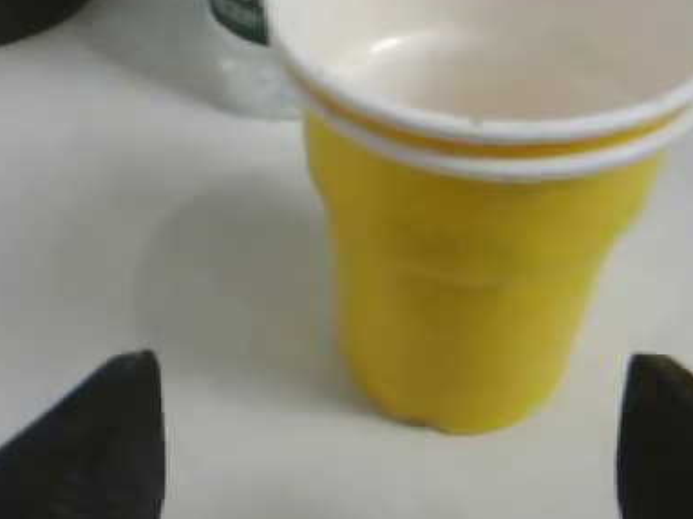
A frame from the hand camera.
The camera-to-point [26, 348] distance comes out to 0.19 m.
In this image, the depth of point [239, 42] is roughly 0.23 m.
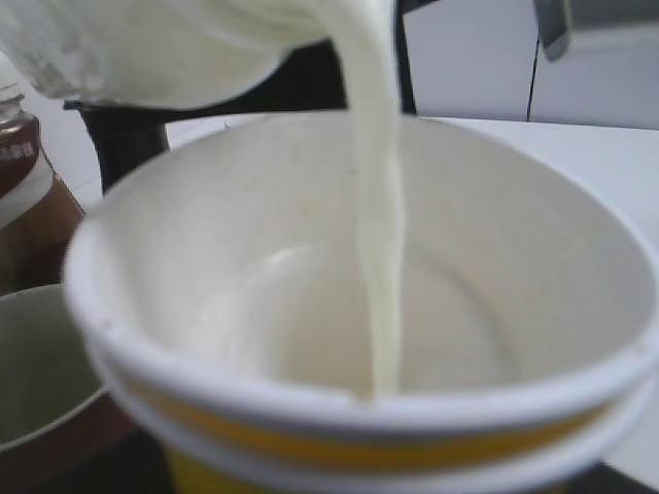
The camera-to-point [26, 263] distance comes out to 0.22 m.
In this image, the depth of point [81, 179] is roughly 0.49 m.
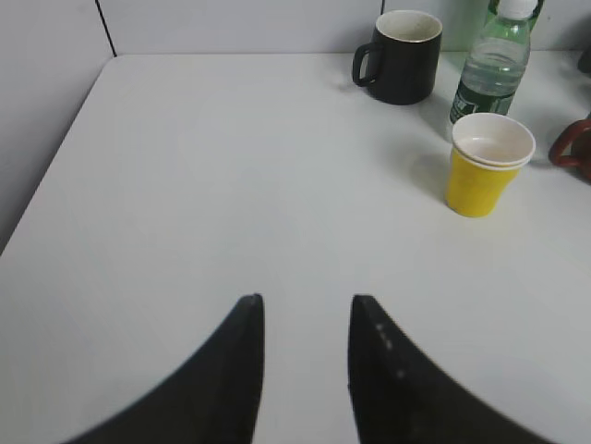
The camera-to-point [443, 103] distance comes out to 0.59 m.
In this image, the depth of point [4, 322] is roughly 0.38 m.
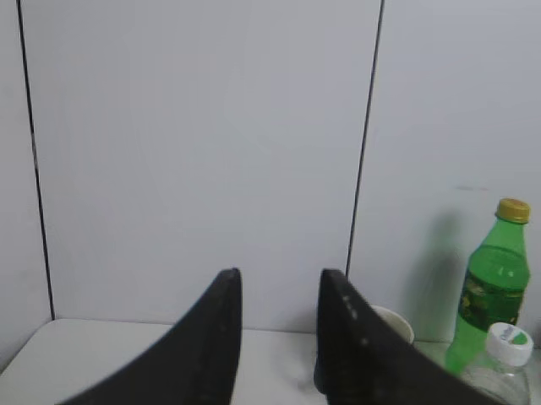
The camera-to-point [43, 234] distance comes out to 0.53 m.
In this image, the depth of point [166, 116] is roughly 0.48 m.
